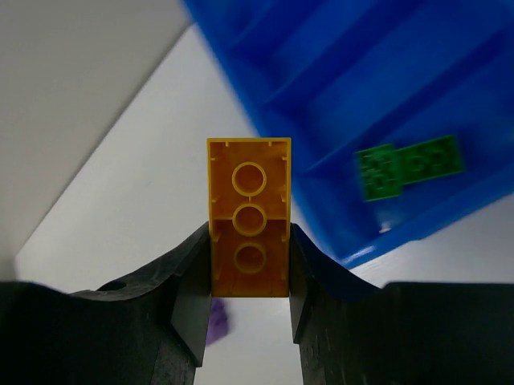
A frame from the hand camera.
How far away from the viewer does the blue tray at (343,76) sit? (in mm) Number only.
325
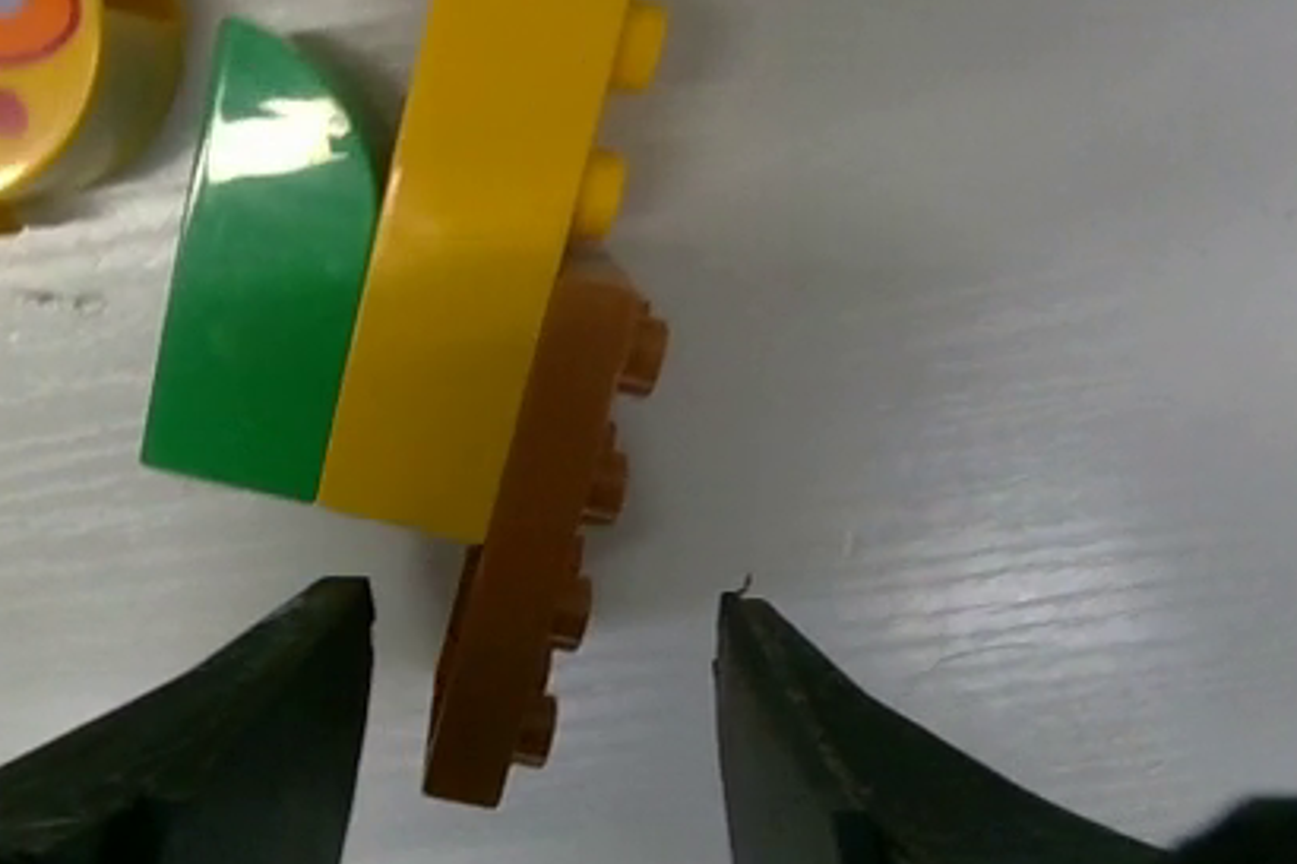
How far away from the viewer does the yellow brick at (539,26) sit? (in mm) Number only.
122
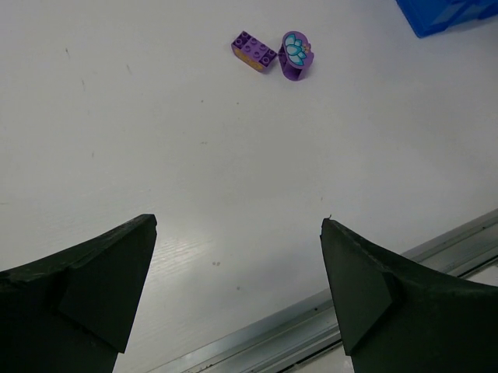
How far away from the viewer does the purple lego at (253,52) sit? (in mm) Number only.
436
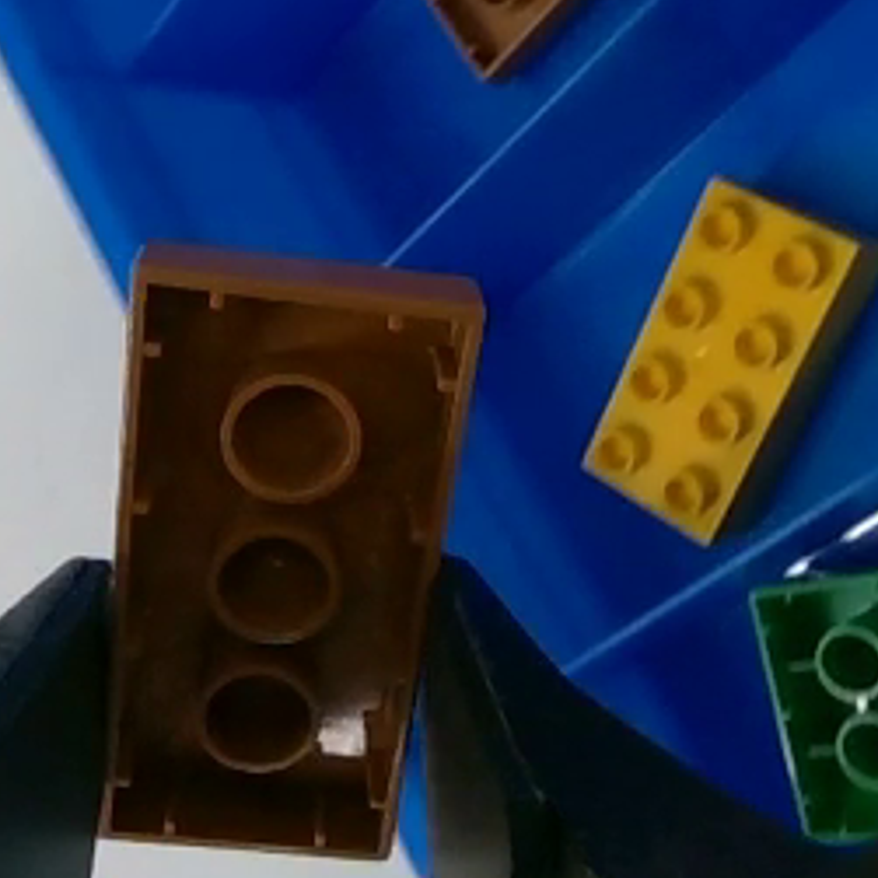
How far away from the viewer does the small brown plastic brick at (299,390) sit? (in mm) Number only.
128
